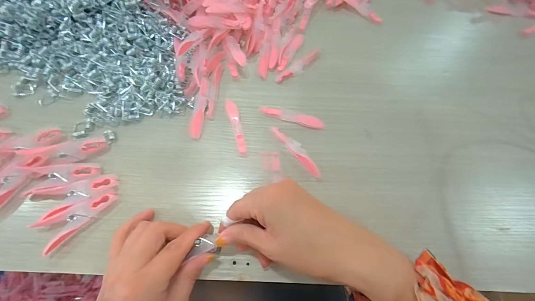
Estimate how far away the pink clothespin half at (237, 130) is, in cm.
32.0
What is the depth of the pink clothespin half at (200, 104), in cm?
32.6
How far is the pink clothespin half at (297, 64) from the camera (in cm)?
35.7
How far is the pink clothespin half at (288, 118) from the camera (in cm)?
32.6
